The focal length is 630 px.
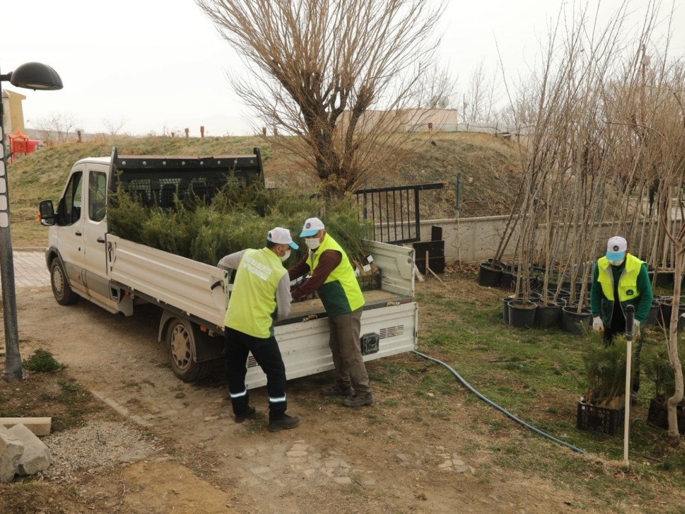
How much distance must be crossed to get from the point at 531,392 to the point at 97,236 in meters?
5.28

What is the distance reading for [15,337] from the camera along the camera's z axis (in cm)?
612

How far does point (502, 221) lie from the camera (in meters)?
14.1

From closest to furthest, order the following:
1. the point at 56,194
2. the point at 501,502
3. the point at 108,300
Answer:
1. the point at 501,502
2. the point at 108,300
3. the point at 56,194

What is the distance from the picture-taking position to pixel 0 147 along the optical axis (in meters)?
5.90

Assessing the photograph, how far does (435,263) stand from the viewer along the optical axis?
12.5m

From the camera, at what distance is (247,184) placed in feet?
26.8

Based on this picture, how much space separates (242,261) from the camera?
5233 mm

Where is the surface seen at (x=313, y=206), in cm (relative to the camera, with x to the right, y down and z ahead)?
(-35, -62, 768)

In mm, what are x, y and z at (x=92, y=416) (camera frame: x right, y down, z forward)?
(-2151, 1368, 5441)

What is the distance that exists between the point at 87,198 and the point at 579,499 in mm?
6482

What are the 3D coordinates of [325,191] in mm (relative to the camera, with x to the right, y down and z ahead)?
(-321, -1205, 11595)

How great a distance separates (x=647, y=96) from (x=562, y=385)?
5182 mm

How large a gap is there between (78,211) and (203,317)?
3.54m

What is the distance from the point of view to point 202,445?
16.4 ft

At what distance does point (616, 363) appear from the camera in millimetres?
5344

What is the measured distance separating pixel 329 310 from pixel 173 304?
1.60 meters

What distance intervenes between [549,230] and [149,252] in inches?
228

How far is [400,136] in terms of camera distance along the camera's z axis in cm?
1244

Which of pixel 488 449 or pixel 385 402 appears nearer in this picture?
pixel 488 449

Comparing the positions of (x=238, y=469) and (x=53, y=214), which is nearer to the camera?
(x=238, y=469)

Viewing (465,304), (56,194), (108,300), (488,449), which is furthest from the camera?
(56,194)

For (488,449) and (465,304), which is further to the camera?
(465,304)
